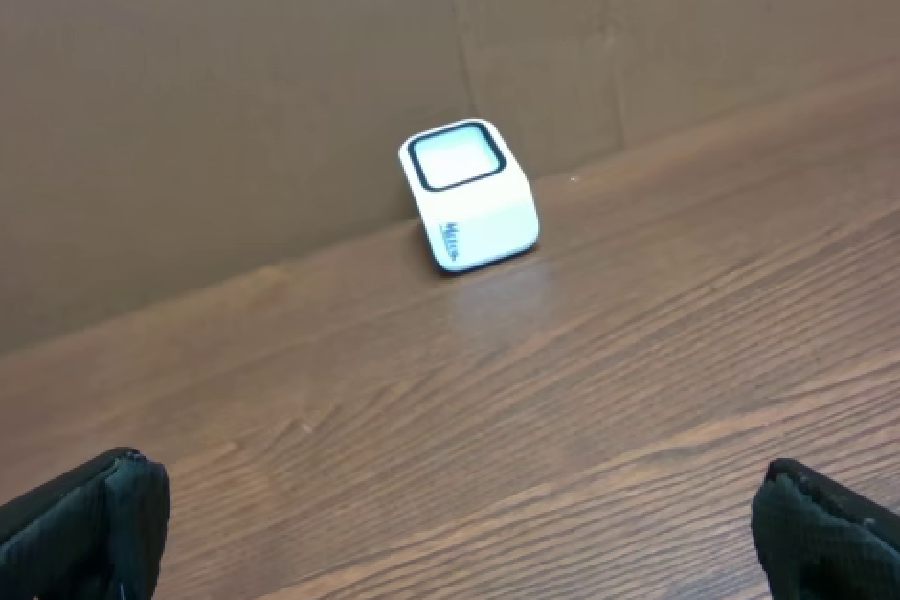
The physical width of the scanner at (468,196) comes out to 0.089 meters.
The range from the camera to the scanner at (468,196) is 0.486 meters.
